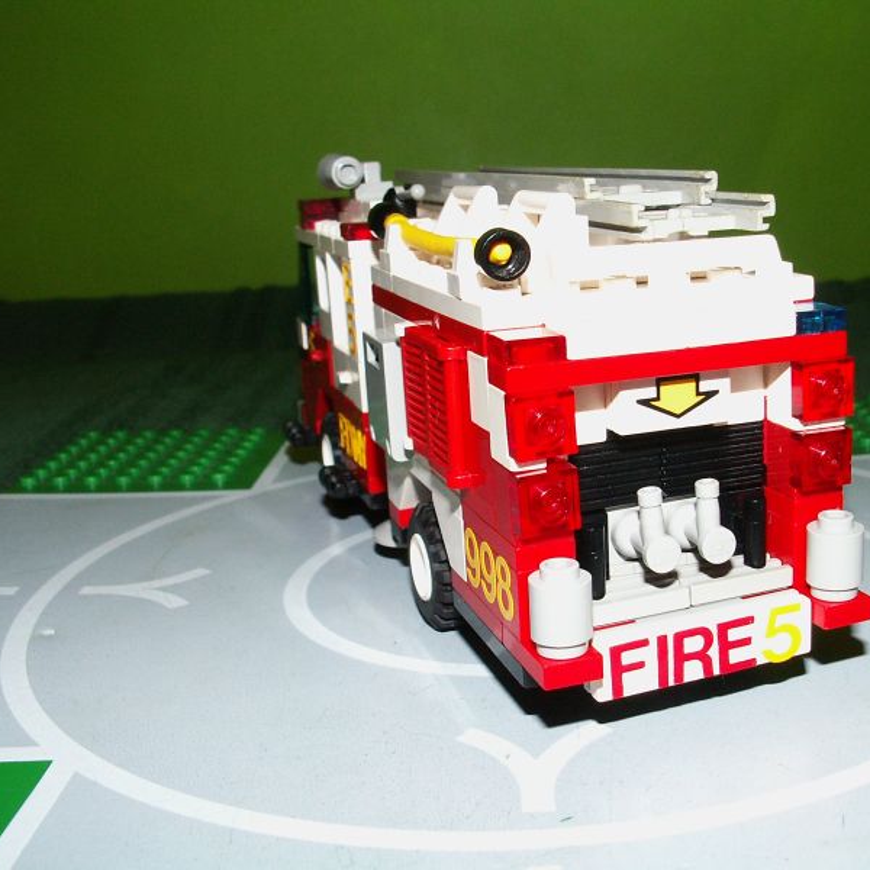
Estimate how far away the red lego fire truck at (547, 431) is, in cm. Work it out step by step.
Edge pixels: (290, 427), (851, 427)
Actual size ≈ 10.7 cm
Size in the image = 851 - 290 = 561 px
Focal length ≈ 1170 px
Distance = focal length · actual size / size in the image = 1170 · 10.7 / 561 = 22.3 cm
